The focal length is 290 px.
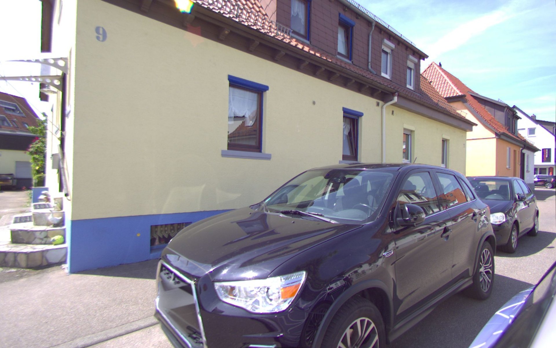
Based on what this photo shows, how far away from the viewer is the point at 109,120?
13.4ft

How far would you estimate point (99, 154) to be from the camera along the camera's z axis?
13.1 feet

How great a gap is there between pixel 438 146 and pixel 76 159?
12.2 meters

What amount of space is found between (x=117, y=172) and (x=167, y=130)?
38.2 inches

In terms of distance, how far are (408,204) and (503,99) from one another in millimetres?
24231

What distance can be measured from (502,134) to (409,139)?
11474 millimetres

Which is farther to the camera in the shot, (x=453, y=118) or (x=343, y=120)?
(x=453, y=118)

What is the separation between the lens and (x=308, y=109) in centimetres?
672

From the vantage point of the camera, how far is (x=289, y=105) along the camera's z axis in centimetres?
635

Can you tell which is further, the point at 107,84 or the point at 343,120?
the point at 343,120

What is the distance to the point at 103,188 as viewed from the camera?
4056 mm

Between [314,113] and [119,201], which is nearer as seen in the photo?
[119,201]

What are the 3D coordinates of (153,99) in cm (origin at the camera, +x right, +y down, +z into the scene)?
(-188, -106, 448)

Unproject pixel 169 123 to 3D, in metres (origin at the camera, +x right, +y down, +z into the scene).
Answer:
(-1.70, -0.74, 4.66)

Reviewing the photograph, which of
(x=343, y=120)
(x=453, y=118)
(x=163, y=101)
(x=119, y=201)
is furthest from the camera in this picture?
(x=453, y=118)

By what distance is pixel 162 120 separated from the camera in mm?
4575

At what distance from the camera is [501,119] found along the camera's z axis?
21.3 m

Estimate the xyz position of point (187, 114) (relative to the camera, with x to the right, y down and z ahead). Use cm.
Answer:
(-147, -91, 485)

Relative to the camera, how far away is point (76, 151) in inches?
151

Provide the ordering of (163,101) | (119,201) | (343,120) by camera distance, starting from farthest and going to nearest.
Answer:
1. (343,120)
2. (163,101)
3. (119,201)

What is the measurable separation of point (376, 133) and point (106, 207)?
7.31 m

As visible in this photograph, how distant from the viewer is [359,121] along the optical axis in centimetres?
826

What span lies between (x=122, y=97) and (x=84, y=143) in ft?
2.71
